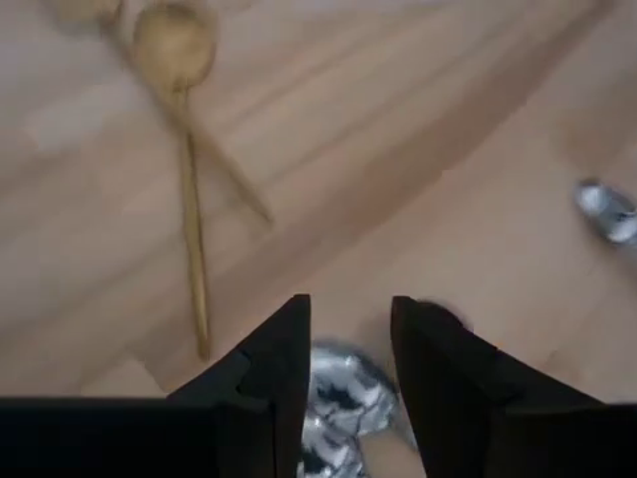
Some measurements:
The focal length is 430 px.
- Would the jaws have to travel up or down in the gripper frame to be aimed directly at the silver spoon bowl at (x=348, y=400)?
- down
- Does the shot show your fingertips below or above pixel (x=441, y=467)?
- above
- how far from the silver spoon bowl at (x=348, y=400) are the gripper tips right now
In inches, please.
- 3.7 in
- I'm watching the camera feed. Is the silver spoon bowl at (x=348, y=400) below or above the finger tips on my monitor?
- below
